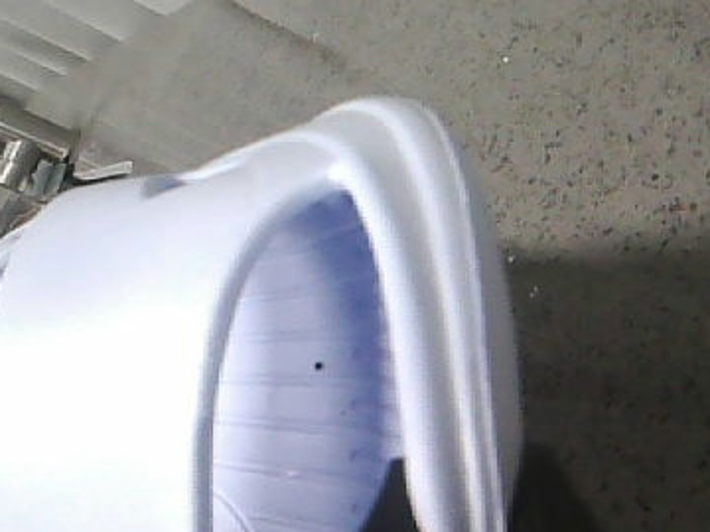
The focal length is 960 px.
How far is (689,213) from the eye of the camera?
29.8 centimetres

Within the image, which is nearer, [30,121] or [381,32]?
[381,32]

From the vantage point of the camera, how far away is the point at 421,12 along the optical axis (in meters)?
0.53

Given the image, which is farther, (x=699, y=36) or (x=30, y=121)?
(x=30, y=121)

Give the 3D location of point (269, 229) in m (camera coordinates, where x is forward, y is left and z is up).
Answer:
(0.131, 0.011, 0.005)

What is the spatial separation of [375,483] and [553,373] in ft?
0.58

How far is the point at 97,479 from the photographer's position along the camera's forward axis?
133 millimetres

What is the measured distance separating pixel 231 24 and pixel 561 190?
1.737 ft

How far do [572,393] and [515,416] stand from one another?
22.1 centimetres

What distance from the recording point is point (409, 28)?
0.53m

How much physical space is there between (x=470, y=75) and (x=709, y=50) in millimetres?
149

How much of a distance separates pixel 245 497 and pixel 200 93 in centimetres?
68.7

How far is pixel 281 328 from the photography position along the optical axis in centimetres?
16.8

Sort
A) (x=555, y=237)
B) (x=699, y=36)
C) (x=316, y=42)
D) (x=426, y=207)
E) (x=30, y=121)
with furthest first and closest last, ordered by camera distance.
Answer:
(x=30, y=121) → (x=316, y=42) → (x=555, y=237) → (x=699, y=36) → (x=426, y=207)

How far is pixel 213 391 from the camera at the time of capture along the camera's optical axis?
0.406 ft

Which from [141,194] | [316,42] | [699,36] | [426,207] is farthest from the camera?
[316,42]

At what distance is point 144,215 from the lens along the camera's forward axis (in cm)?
14.7

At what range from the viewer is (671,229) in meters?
0.30

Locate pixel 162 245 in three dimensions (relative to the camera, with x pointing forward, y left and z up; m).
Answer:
(0.139, 0.026, 0.003)

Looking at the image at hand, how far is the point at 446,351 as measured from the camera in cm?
9.8

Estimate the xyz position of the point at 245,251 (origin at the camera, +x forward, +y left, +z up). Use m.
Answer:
(0.129, 0.014, 0.002)

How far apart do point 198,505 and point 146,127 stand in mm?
833

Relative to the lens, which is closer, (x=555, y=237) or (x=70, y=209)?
(x=70, y=209)
